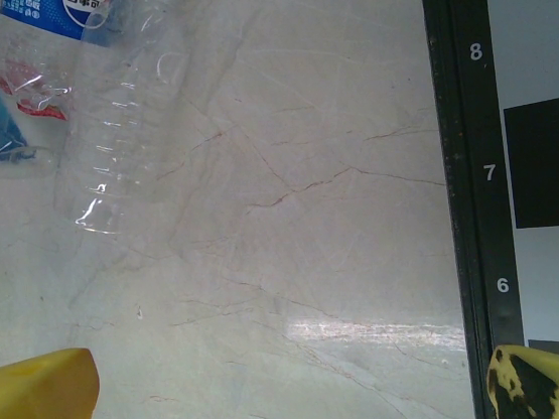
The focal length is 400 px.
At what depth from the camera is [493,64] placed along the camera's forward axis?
125mm

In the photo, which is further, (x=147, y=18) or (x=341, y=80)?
(x=147, y=18)

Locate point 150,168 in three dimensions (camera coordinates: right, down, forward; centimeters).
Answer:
(-8.7, -2.7, 26.9)

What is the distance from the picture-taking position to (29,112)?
27.2cm

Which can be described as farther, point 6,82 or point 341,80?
point 6,82

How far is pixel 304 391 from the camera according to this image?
237 millimetres

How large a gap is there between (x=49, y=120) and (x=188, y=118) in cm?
13.4

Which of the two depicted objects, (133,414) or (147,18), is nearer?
(147,18)

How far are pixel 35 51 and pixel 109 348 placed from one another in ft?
0.77

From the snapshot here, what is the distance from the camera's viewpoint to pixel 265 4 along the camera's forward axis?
206mm

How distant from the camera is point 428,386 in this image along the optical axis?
7.77 inches

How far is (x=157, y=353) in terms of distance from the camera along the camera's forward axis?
0.989 feet

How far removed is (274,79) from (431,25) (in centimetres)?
9.6

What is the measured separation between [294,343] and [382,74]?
0.16m

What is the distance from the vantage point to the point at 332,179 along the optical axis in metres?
0.20

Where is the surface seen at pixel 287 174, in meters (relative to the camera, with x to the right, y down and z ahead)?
(0.004, -0.019, 0.217)

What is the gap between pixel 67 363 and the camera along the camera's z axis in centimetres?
8.3

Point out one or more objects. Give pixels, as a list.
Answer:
- clear bottle (129, 107)
